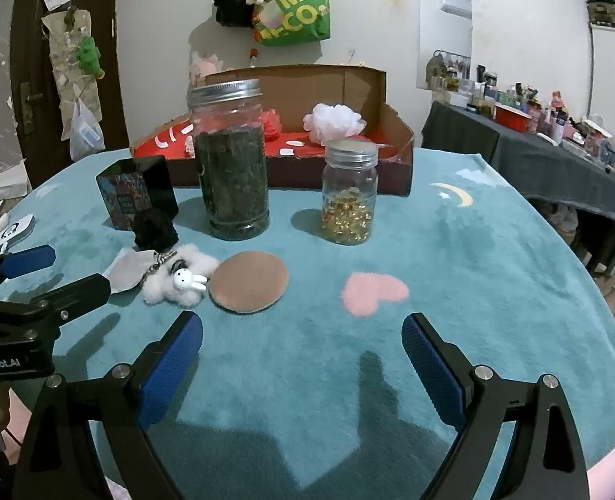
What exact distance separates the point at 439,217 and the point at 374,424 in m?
0.21

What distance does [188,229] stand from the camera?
0.770ft

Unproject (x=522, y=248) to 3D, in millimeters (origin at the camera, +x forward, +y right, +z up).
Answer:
(209, 218, 0)

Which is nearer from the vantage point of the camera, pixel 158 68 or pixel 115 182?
pixel 115 182

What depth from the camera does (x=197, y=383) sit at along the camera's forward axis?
120mm

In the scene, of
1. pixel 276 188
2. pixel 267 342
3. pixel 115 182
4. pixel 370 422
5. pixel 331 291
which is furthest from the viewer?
pixel 276 188

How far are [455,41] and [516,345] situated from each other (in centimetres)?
145.4

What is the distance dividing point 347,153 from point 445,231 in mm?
127

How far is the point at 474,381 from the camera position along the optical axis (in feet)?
0.21

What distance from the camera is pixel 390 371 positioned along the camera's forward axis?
0.13 m

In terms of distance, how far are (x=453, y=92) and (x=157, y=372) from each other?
143.4 centimetres

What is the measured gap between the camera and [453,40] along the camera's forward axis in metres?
0.88

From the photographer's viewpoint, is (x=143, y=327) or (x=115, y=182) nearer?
(x=143, y=327)

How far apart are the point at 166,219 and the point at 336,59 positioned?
126.4cm

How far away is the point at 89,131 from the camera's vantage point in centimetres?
91.2

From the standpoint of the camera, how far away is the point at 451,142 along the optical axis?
928 millimetres

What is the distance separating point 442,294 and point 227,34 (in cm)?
148.5

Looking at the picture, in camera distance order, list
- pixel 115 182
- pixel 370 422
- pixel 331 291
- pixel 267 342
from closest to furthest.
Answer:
pixel 370 422 → pixel 267 342 → pixel 331 291 → pixel 115 182

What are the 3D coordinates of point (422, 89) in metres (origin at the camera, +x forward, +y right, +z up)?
(1.079, 0.580, 0.794)

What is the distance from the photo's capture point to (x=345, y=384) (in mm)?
124

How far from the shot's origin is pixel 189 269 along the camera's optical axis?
17.5cm

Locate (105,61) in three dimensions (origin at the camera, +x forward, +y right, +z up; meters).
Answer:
(0.946, -1.201, 1.113)

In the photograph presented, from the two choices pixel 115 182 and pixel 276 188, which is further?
pixel 276 188
